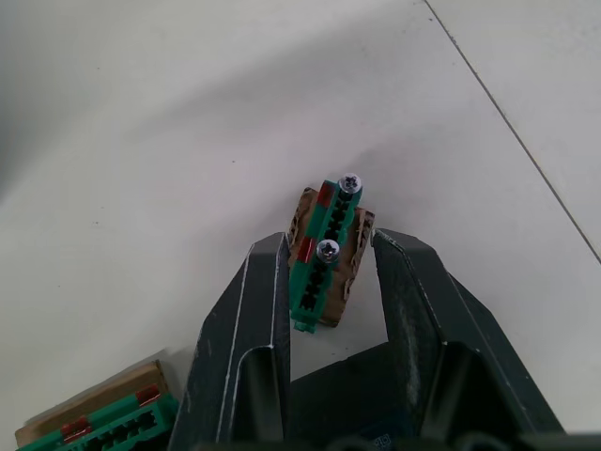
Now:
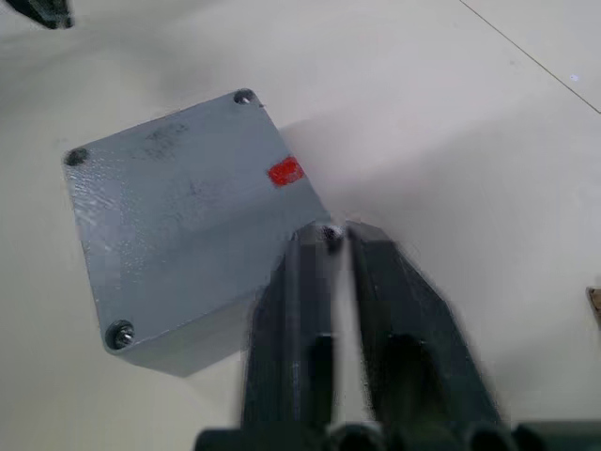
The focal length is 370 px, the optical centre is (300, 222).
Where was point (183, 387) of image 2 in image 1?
out of view
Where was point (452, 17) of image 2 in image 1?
out of view
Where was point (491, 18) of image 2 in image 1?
out of view
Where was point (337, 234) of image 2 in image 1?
on the gripper
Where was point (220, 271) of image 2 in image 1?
out of view
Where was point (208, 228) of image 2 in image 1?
out of view
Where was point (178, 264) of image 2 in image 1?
out of view
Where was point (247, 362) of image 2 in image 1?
on the gripper
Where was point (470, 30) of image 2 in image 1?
out of view
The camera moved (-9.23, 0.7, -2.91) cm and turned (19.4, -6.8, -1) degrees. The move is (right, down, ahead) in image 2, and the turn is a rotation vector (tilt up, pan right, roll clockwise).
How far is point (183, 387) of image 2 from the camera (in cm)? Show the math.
Match in image 1: out of view, so can't triangulate
Estimated depth ≈ 13.6 cm
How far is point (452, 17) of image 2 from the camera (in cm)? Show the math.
Match in image 1: out of view, so can't triangulate
Estimated depth ≈ 25.8 cm
